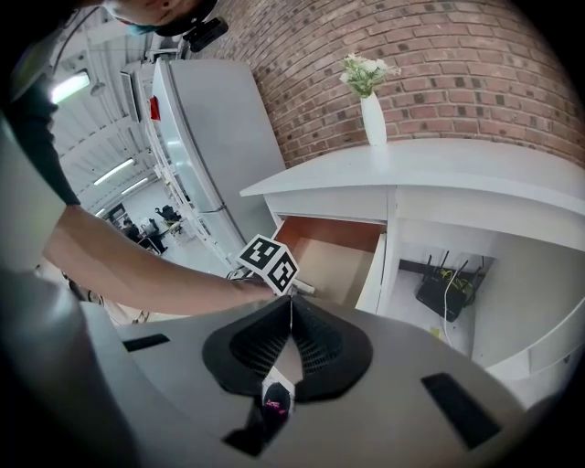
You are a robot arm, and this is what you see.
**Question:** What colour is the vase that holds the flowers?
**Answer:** The vase is white.

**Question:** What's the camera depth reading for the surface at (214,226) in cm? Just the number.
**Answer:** 79.8

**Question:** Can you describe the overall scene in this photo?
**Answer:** A gripper is in the foreground, facing a piece of furniture with an open drawer and an open compartment holding a dark device with cables. A person's arm reaches in from the left, near a tall fridge-like appliance. Flowers in a vase stand on top of the furniture, and a larger room with ceiling lights stretches away in the background.

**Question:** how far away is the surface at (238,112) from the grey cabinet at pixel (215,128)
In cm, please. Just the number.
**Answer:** 17.6

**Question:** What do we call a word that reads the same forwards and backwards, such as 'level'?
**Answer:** A word that reads the same in both directions is called a palindrome.

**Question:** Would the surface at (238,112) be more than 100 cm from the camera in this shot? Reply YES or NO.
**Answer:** NO

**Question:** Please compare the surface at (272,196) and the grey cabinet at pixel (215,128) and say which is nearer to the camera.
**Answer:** surface at (272,196)

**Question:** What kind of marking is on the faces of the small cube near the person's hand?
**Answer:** Black-and-white square marker patterns

